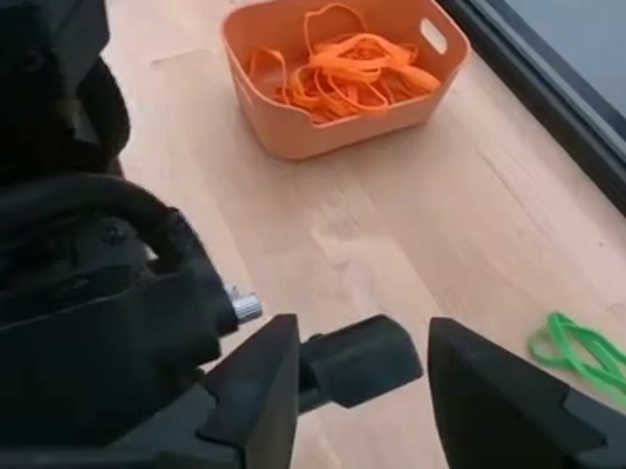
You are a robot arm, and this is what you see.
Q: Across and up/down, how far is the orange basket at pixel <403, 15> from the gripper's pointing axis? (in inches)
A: right: 2.1in / up: 2.9in
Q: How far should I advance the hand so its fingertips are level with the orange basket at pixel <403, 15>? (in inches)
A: roughly 13.3in
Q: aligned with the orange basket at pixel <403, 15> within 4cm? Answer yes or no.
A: no
